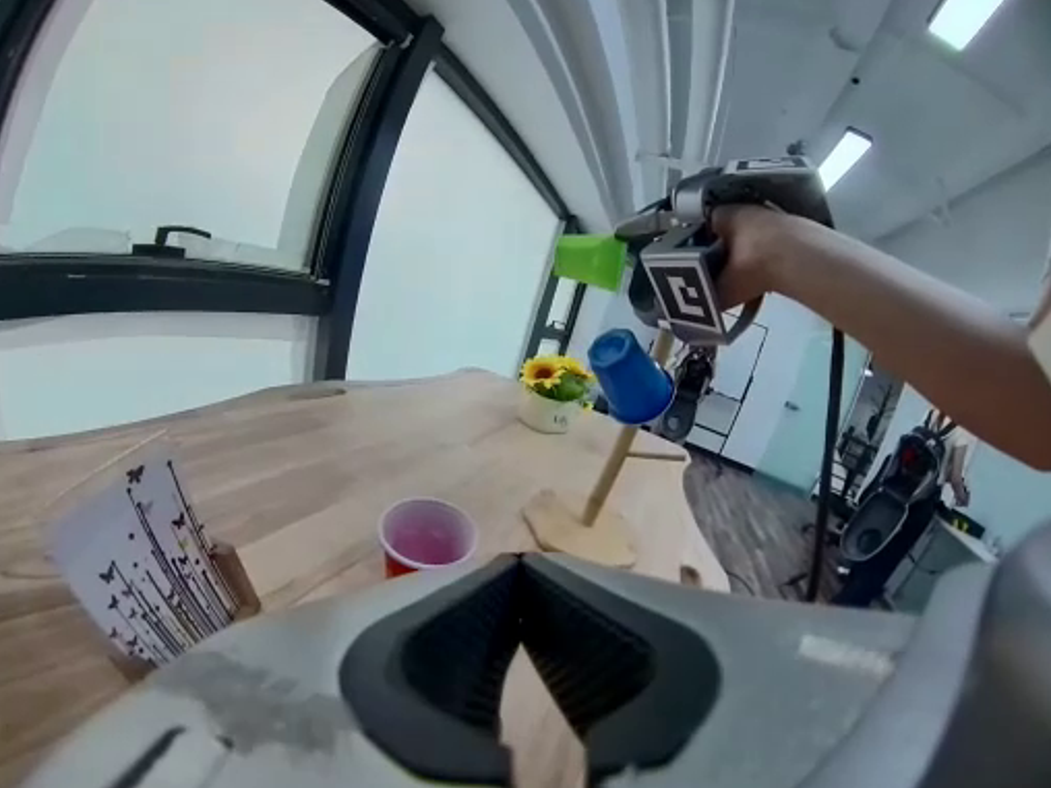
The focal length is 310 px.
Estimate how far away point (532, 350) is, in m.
2.347
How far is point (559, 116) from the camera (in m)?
0.971
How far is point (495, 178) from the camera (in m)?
1.278
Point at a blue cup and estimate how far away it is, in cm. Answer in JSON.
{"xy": [636, 387], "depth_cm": 27.1}
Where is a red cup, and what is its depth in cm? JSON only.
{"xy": [425, 532], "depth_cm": 24.6}
